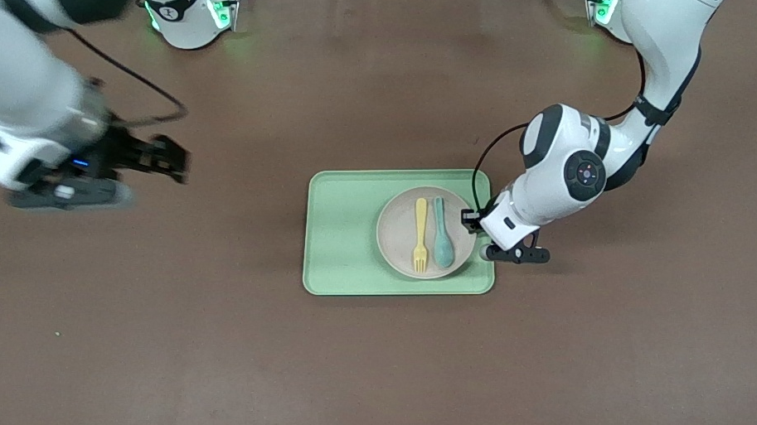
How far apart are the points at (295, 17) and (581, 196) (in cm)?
89.6
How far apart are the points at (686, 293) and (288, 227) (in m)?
0.812
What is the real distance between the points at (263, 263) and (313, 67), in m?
0.479
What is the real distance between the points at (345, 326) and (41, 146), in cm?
65.1
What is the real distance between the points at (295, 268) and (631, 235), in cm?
68.7
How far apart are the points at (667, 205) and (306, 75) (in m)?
0.847
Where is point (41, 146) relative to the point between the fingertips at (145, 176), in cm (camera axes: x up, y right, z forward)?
1.6, 0.3, -21.5
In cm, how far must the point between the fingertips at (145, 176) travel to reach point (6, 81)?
30.0
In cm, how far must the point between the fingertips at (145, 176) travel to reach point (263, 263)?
40.7
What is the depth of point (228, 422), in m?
1.010
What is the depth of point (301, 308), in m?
1.082
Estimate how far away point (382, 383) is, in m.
1.026
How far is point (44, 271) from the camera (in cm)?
111.5
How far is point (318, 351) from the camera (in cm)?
105.1
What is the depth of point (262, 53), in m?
1.298
